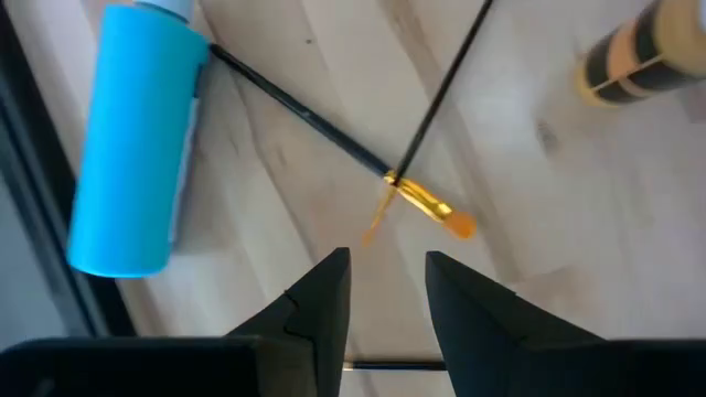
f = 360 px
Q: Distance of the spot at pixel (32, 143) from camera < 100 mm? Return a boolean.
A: false
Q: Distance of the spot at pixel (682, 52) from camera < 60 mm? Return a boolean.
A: false
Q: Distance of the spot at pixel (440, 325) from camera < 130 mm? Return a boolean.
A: true
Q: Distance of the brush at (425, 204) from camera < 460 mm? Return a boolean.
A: true
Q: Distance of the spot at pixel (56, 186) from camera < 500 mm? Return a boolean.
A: true
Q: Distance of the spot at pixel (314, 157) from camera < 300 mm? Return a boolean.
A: true
